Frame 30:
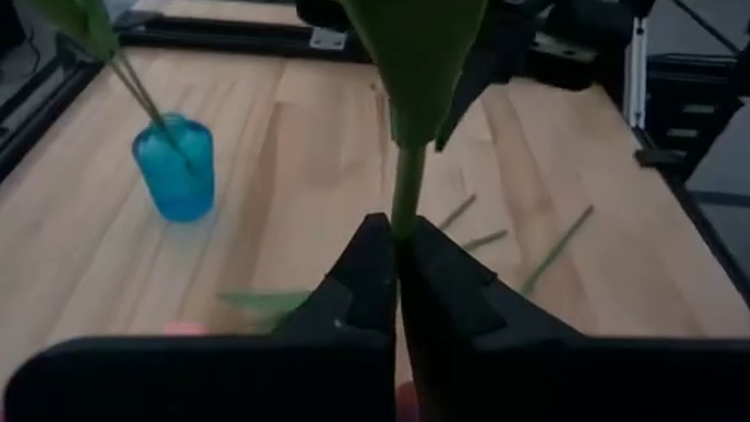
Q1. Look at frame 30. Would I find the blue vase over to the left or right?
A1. left

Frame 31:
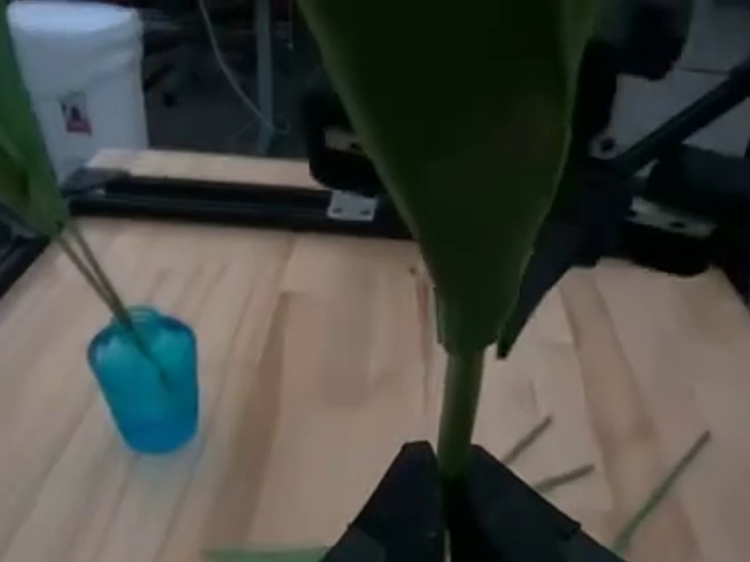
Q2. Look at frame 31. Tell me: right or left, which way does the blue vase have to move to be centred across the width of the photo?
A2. right

